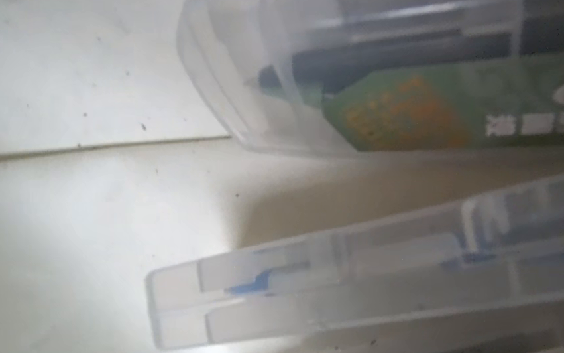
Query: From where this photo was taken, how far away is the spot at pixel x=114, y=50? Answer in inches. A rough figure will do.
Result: Around 5 inches.
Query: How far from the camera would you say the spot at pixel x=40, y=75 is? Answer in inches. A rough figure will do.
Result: Around 5 inches.
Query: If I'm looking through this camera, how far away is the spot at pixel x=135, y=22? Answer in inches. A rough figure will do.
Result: Around 4 inches.
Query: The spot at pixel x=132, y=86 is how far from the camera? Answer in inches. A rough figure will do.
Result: Around 5 inches.
